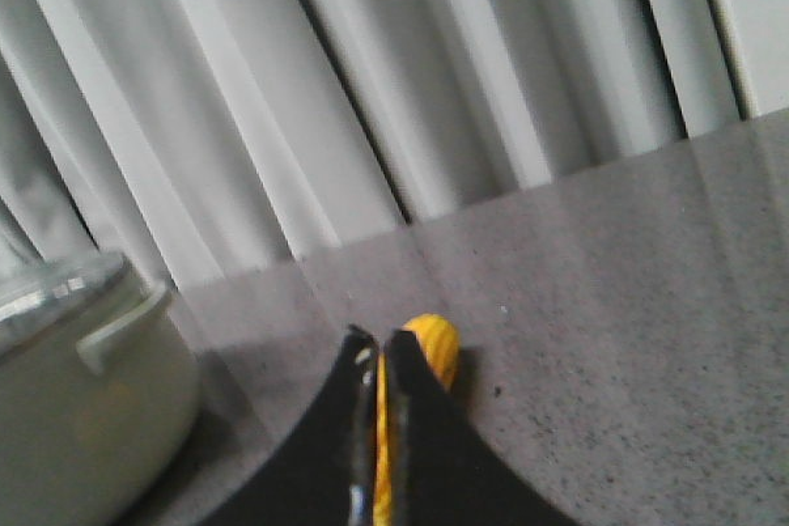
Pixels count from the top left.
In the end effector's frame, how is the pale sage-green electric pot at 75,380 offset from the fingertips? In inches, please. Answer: Go 6.8 inches to the left, 6.2 inches down and 8.6 inches forward.
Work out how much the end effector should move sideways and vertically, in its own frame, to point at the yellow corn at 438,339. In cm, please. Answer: Aligning the claw with the yellow corn at 438,339 in gripper coordinates takes 4.2 centimetres to the right and 14.6 centimetres down.
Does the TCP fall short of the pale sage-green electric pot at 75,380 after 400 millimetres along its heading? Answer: nope
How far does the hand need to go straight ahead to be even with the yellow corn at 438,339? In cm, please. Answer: About 23.9 centimetres, forward only.
